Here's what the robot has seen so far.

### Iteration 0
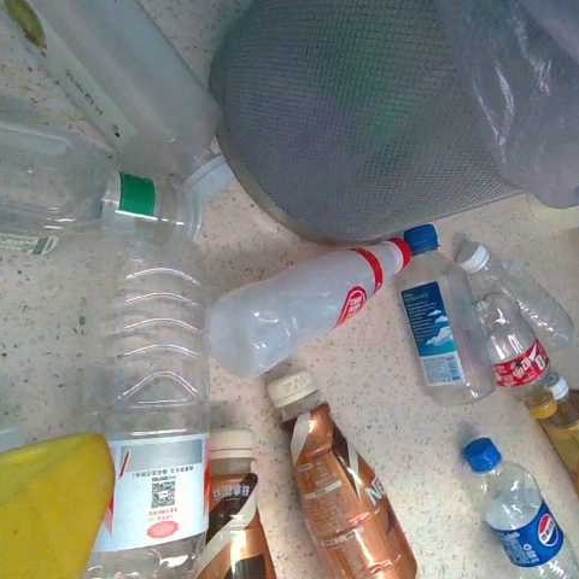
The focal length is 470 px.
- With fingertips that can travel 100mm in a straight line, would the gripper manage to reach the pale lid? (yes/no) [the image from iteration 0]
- No

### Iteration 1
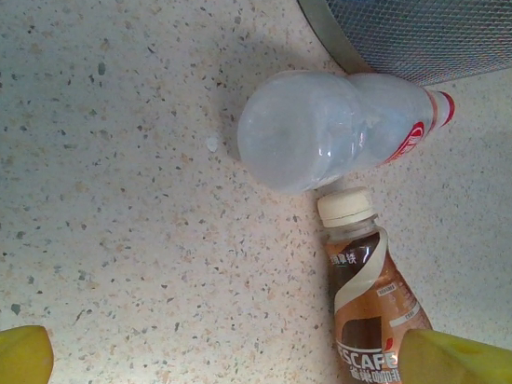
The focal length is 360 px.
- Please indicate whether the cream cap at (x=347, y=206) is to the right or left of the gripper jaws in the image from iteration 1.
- Right
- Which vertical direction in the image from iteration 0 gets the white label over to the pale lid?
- Up
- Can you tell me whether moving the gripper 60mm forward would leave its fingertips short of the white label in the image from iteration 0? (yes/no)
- Yes
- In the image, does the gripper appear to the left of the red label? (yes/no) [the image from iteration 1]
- Yes
